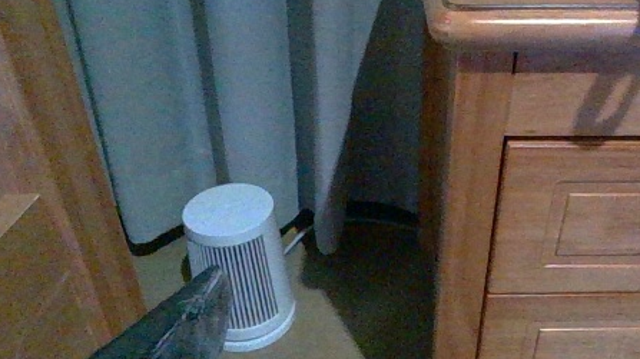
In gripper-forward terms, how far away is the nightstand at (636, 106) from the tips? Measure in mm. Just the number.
276
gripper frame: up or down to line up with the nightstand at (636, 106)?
down
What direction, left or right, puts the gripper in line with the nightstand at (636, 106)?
right
